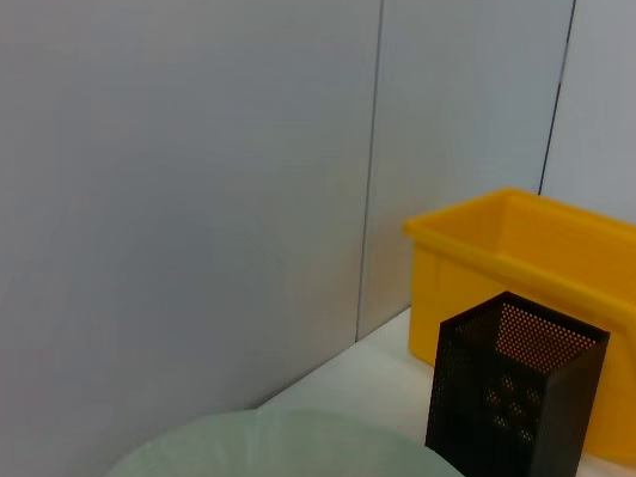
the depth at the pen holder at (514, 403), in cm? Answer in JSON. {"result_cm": 40.3}
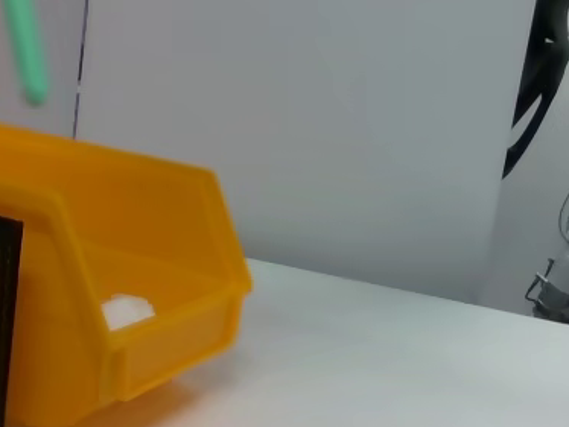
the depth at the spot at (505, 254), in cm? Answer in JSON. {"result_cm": 249.8}
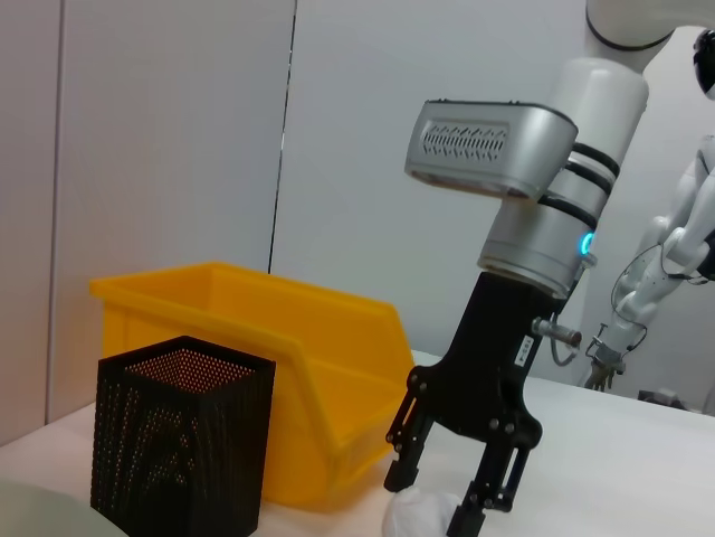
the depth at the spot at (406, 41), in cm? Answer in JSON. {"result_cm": 80.5}
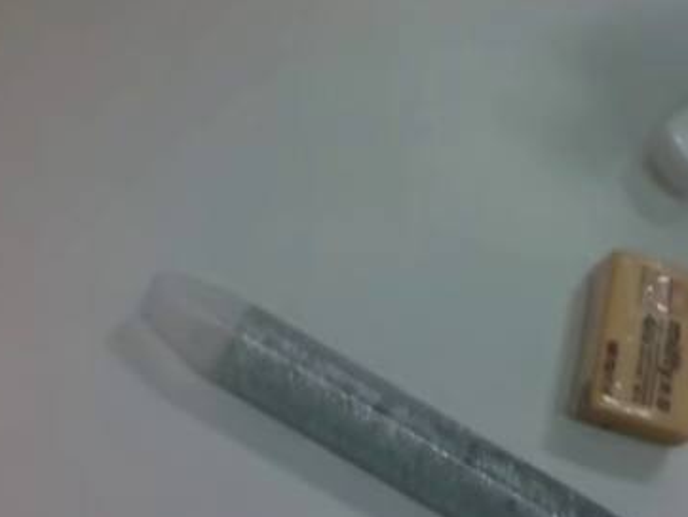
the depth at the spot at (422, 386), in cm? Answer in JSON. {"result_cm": 21.7}
